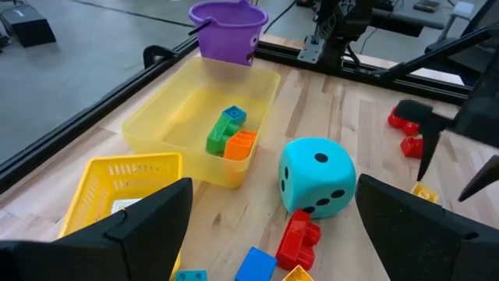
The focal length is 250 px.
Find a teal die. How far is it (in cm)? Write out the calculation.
Position in the image: (316, 164)
Edge pixels: (316, 137), (316, 218)
Apparent size = 218 - 137 = 81 px
Physical size: about 10.6 cm
Depth = focal length * physical size / apparent size = 250 * 10.6 / 81 = 32.7 cm
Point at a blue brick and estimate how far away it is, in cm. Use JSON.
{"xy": [257, 268], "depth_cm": 25.8}
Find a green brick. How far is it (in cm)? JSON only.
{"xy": [224, 129], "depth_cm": 40.9}
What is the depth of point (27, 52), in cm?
249.6
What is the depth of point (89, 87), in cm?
215.4
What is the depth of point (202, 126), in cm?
46.2
